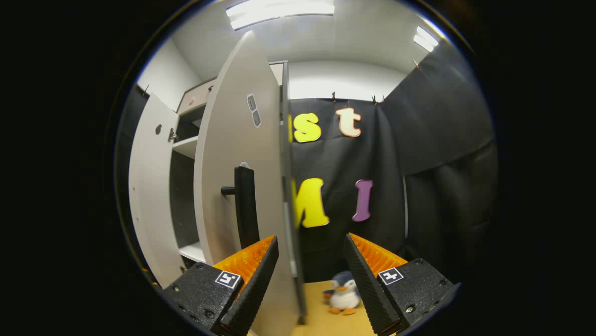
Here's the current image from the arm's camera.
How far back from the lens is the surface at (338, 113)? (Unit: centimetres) About 102 cm.
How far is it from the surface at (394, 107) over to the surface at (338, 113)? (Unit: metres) About 0.47 m.
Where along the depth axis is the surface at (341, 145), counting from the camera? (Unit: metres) About 0.95 m.
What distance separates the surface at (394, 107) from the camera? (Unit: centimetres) About 88 cm.
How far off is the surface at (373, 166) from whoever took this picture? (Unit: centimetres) About 94 cm.
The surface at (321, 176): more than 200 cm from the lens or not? No.
